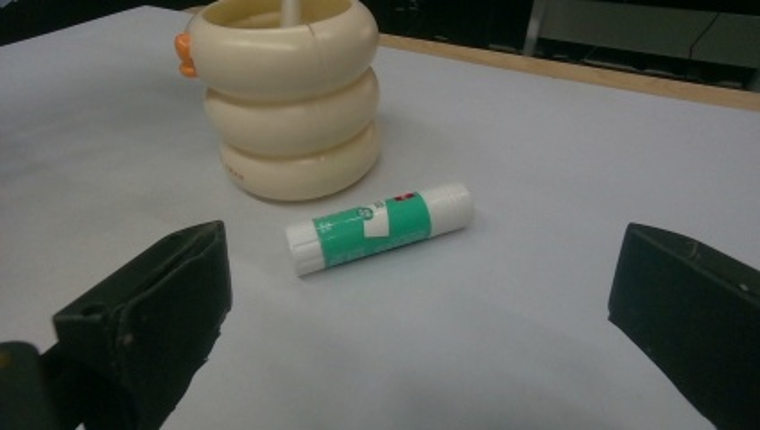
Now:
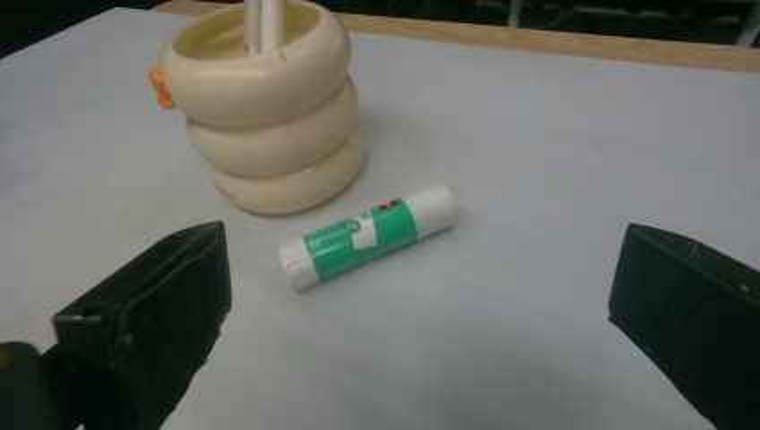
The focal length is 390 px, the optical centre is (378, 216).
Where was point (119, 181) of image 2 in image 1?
[126, 158]
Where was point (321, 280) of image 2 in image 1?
[327, 267]
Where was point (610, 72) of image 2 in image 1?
[628, 100]
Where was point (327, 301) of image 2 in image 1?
[330, 290]
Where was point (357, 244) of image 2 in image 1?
[368, 232]
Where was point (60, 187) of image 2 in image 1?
[65, 158]
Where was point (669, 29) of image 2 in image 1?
hidden
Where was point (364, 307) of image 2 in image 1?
[369, 299]
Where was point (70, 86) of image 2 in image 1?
[90, 70]
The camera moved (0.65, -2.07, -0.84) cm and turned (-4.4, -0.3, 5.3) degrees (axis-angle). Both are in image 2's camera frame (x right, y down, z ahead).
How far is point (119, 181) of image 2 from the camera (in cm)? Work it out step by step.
Same point in image 1: (126, 158)
Lens distortion: small
Corrected for the turn = (126, 158) rotated by (4.4, 0.3, -5.3) degrees = (120, 151)
Shift in y = 151 - 181 = -30 px
Pixels from centre = 151 - 216 = -65 px
Depth = (focal length * move down - pixels from centre * move ahead) / shift = (390 * (-2.07) - (-65) * (-0.84)) / (-30) = (-807.3 - 54.6) / (-30) = -861.9 / (-30) = 28.7 cm
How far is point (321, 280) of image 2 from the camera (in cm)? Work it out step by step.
Same point in image 1: (327, 267)
Lens distortion: small
Corrected for the turn = (327, 267) rotated by (4.4, 0.3, -5.3) degrees = (333, 241)
Shift in y = 241 - 280 = -39 px
Pixels from centre = 241 - 216 = 25 px
Depth = (focal length * move down - pixels from centre * move ahead) / shift = (390 * (-2.07) - 25 * (-0.84)) / (-39) = (-807.3 - (-21)) / (-39) = -786.3 / (-39) = 20.2 cm
